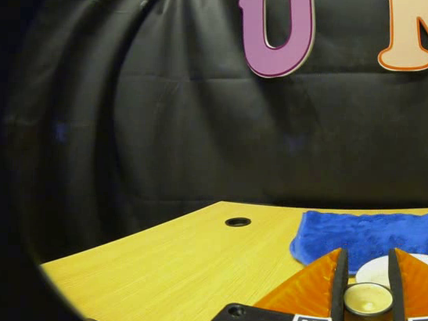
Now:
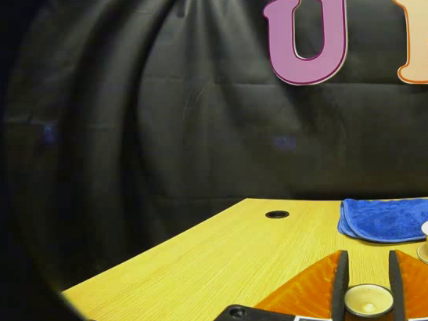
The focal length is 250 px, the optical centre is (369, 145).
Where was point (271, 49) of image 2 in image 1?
[244, 40]
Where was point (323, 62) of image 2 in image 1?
[292, 48]
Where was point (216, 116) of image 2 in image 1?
[189, 113]
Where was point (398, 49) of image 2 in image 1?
[381, 32]
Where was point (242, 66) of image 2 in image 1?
[217, 60]
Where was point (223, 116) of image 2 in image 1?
[196, 113]
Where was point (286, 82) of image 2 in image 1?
[258, 75]
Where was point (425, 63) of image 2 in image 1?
[413, 46]
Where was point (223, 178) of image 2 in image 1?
[196, 179]
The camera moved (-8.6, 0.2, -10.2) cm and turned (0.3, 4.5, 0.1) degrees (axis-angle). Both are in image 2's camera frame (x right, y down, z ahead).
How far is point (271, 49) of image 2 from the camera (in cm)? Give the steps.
Match in image 1: (244, 40)
Lens distortion: too large to triangulate
Depth ≈ 58.5 cm
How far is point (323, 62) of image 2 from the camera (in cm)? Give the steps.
Match in image 1: (292, 48)
Lens distortion: too large to triangulate
Depth ≈ 55.7 cm
